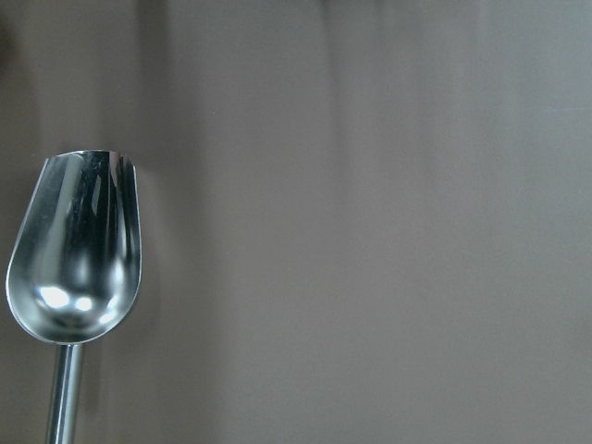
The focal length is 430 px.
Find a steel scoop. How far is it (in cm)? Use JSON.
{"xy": [79, 250], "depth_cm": 31.1}
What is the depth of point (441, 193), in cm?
34.6
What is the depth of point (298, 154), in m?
0.35
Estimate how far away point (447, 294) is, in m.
0.35
